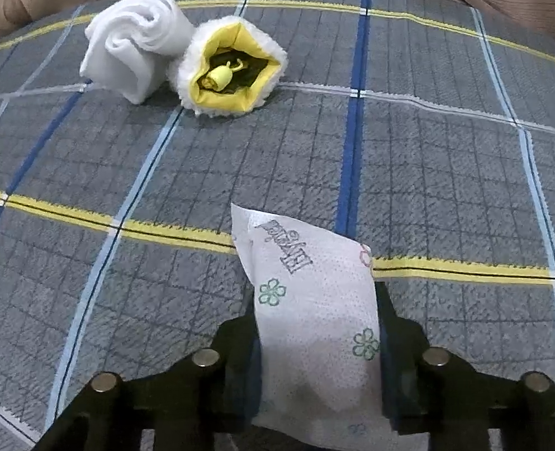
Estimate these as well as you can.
> What distance separates the white flower-printed packet at pixel 316,317 from the camera? A rough figure will do.
Around 0.09m.
> What distance separates the surface at 269,335 from the camera? A rough figure will do.
Around 0.09m.
> What distance separates the surface at 472,185 from the camera? A rough figure will do.
Around 0.15m.
> What distance separates the surface at 417,188 from the camera? A rough figure will do.
Around 0.15m.
